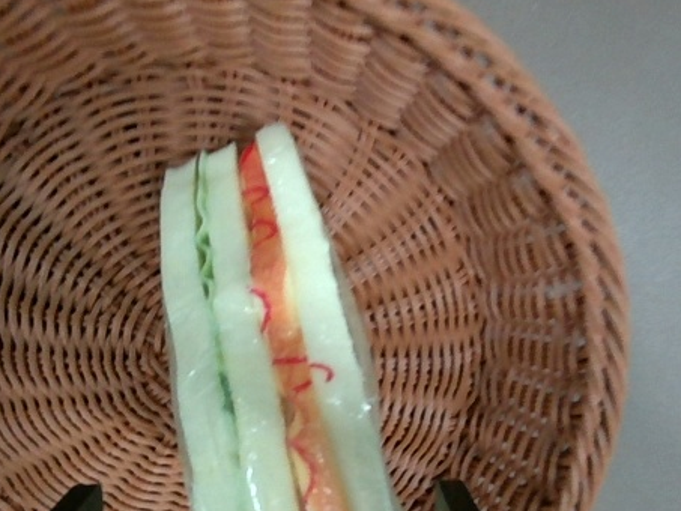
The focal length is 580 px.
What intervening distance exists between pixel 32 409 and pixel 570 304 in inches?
8.20

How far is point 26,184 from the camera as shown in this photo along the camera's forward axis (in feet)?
0.707

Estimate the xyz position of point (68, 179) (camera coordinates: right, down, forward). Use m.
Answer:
(-0.100, -0.028, 0.217)

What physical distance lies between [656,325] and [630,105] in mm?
98

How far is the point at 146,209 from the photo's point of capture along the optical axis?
220 millimetres

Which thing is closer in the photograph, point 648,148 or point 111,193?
point 111,193

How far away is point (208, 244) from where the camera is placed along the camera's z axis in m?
0.167

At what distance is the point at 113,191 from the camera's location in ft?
0.712

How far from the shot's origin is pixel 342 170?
0.219 meters

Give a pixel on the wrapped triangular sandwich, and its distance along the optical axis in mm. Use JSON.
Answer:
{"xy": [280, 399], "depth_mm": 144}

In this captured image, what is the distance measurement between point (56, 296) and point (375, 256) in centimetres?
12.2

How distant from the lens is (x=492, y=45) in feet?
0.568

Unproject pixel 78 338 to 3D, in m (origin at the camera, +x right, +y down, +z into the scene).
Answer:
(-0.101, 0.032, 0.226)

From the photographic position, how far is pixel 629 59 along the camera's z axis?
0.770 ft

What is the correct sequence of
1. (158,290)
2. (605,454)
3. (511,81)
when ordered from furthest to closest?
1. (158,290)
2. (605,454)
3. (511,81)

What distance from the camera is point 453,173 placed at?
213 millimetres

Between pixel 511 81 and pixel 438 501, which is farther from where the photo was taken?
pixel 511 81
